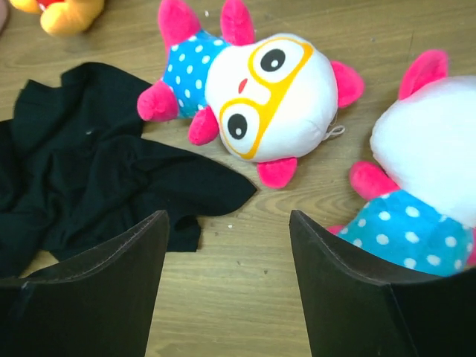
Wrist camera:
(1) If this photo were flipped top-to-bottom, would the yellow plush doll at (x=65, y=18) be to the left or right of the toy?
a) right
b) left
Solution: b) left
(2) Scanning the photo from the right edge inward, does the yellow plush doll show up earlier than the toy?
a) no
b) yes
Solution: a) no
